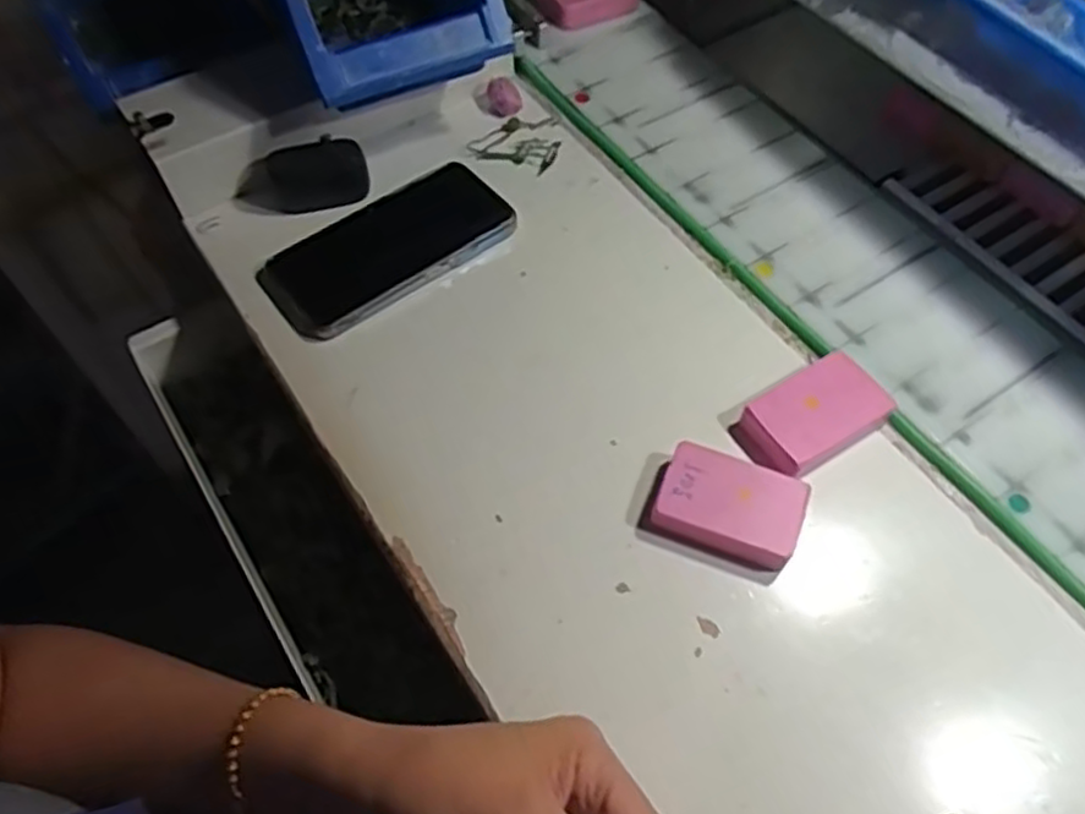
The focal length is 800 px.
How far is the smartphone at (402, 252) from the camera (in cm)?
49.7
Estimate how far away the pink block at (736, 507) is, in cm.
40.3
